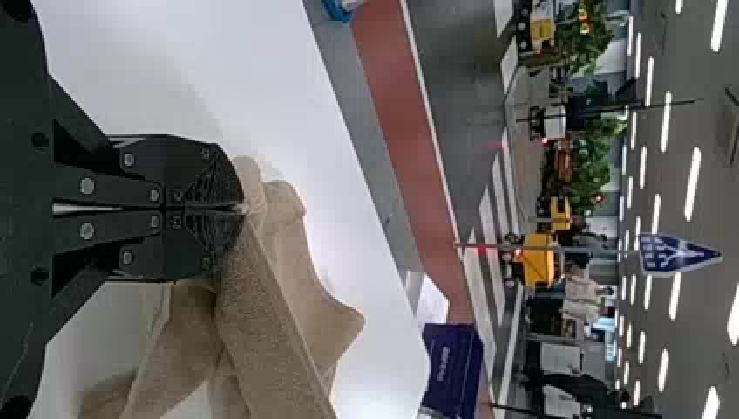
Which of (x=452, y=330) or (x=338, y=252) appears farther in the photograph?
(x=452, y=330)

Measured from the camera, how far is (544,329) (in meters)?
8.157

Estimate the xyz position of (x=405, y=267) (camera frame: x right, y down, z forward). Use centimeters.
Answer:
(25.5, 43.2, 272.0)

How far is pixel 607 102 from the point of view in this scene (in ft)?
19.004

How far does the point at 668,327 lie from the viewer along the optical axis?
6291mm

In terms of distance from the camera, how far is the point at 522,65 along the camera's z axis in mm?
7589

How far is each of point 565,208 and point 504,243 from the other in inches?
145.05

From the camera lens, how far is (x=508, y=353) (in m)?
6.241

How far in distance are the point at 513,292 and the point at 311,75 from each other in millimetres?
6885

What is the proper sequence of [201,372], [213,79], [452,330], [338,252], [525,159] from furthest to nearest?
[525,159]
[452,330]
[338,252]
[213,79]
[201,372]

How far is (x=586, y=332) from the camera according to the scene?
7.973m

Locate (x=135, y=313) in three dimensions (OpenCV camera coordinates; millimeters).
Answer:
(-195, 87, 310)

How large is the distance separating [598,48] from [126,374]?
375.48 inches

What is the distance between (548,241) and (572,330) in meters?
3.497

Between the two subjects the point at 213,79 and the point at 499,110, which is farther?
the point at 499,110

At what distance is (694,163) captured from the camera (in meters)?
5.326

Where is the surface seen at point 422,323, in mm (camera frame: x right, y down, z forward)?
(341, 748, 2434)

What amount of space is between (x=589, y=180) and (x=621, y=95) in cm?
336.4

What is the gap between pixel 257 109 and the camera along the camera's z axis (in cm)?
43.4

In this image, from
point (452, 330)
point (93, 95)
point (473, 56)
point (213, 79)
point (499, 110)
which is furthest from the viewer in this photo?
point (499, 110)

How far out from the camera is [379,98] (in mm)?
2416

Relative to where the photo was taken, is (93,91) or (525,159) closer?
(93,91)

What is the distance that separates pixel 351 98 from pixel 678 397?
7120 mm
